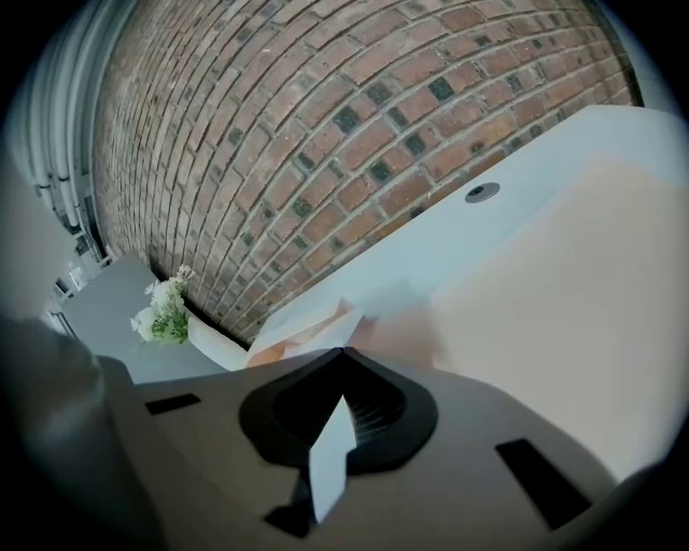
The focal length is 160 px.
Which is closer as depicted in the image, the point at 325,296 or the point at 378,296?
the point at 378,296

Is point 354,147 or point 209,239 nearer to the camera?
point 354,147

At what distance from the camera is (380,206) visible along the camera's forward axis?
1.070 ft

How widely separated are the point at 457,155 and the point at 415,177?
9.8 cm

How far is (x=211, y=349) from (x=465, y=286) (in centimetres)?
51.6

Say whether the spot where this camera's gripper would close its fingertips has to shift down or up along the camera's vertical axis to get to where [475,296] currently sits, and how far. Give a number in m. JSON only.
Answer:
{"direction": "up", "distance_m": 0.031}

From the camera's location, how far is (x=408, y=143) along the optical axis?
0.25 m

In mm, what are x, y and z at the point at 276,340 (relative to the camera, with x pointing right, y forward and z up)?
(-93, 200, -93)

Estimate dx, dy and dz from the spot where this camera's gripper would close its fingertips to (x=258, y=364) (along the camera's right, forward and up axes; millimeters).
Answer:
(-127, 109, -92)

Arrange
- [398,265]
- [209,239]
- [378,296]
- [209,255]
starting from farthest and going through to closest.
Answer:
[209,255] > [209,239] > [398,265] > [378,296]

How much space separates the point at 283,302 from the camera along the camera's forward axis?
1.805 feet

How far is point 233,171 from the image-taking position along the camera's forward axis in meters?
0.31

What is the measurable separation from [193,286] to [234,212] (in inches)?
21.70

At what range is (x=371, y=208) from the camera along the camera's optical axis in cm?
33.2

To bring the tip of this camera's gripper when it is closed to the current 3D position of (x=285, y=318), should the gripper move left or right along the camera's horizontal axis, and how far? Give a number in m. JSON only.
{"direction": "left", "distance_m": 0.167}

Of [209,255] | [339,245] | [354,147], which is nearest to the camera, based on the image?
[354,147]

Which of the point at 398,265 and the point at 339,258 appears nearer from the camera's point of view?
the point at 398,265

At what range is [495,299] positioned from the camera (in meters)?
0.10

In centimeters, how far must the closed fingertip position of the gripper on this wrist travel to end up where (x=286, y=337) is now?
10.6

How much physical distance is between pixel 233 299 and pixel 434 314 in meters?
0.73

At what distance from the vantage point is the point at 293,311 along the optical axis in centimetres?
44.5

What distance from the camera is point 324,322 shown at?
0.16 m

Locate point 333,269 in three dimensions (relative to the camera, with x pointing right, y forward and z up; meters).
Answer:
(-0.032, 0.437, 0.005)

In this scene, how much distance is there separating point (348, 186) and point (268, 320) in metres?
0.54

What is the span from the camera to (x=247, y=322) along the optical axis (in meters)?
0.69

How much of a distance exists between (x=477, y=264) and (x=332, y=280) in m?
0.31

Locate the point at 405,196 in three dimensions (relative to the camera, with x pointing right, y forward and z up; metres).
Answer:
(0.124, 0.306, 0.154)
